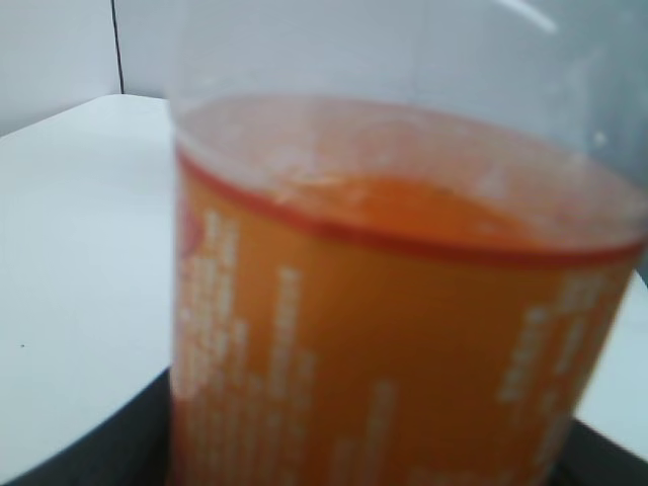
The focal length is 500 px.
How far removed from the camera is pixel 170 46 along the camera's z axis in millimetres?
654

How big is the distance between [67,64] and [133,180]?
9.88 inches

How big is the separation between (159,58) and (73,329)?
1.571 feet

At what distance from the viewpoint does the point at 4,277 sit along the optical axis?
0.329 m

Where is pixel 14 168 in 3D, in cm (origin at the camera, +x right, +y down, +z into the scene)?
(-28.7, -5.4, 46.7)

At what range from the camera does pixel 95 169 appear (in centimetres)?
47.8

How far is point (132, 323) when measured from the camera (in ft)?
0.979

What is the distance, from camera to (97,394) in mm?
253

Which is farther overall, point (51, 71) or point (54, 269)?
point (51, 71)

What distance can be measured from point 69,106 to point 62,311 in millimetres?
412

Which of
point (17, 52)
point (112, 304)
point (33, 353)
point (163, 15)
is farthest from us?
point (163, 15)

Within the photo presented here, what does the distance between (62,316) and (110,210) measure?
134 millimetres

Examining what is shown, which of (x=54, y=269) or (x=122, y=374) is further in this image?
(x=54, y=269)

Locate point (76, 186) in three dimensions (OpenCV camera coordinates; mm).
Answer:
(-220, -35, 445)

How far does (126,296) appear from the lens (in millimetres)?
320

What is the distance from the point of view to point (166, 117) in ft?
2.022

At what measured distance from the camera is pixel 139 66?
0.681 metres

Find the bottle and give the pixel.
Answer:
[405, 305]
